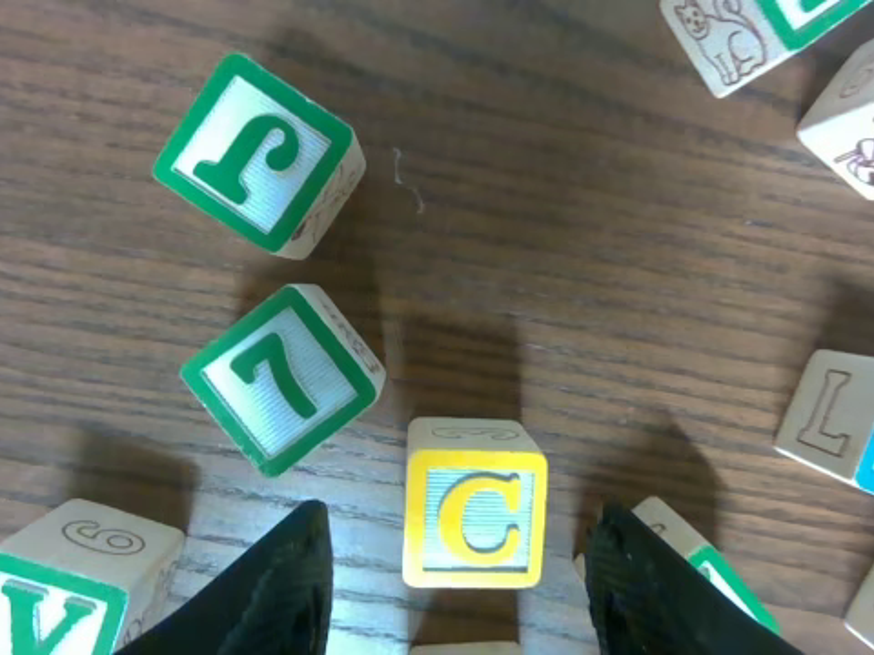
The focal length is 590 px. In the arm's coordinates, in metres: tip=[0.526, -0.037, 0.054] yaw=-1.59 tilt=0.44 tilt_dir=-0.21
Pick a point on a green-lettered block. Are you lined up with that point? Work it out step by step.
Green-lettered block: pixel (263, 162)
Going straight down, the gripper lands at: (439, 488)
Gap right in the image: about -0.035 m
Gap up in the image: about 0.064 m
Image right, in the arm's axes = (cos(yaw), sin(yaw)) = (cos(-1.59), sin(-1.59)) = (-0.019, -1.000)
Image up, in the arm's axes = (-sin(yaw), cos(yaw)) = (1.000, -0.019)
Move = gap right * image right + gap up * image up = -0.035 * (-0.019, -1.000) + 0.064 * (1.000, -0.019) = (0.065, 0.034) m
Target = tip + move = (0.526, -0.037) + (0.065, 0.034) = (0.591, -0.003) m
Distance to move = sqrt(0.065^2 + 0.034^2) = 0.073 m
Lined up (within 0.02 m)? 0.073 >= 0.02, so no
